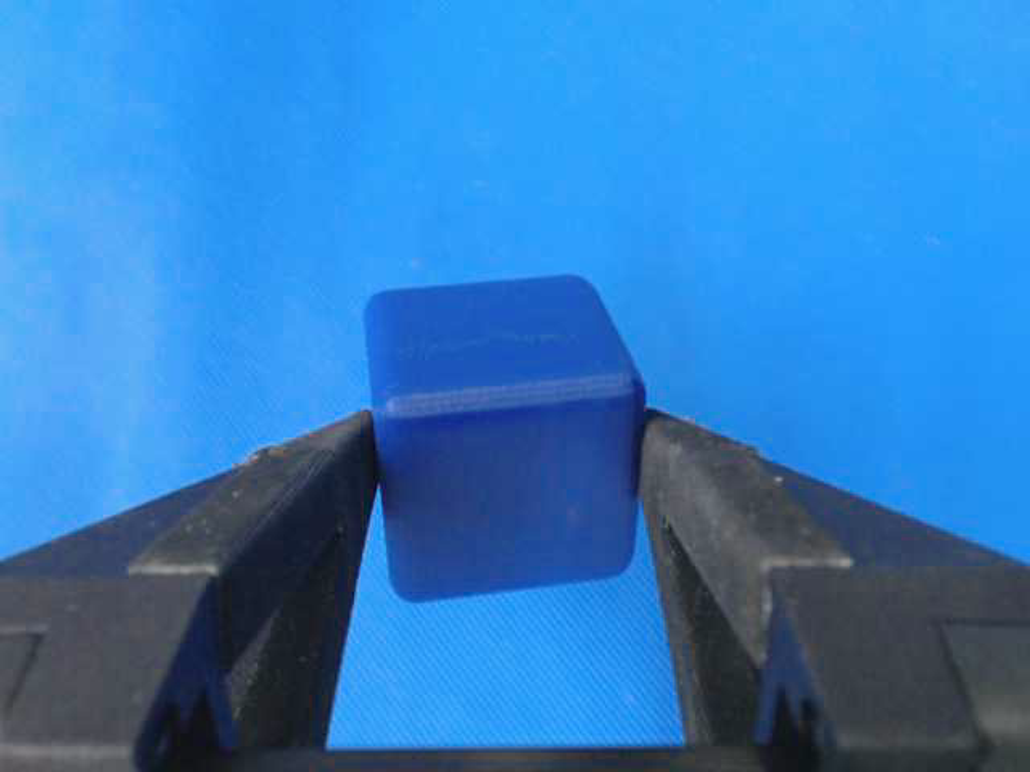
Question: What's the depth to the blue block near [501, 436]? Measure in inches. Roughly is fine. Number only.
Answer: 5

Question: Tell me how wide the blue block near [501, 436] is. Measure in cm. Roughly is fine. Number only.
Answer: 3

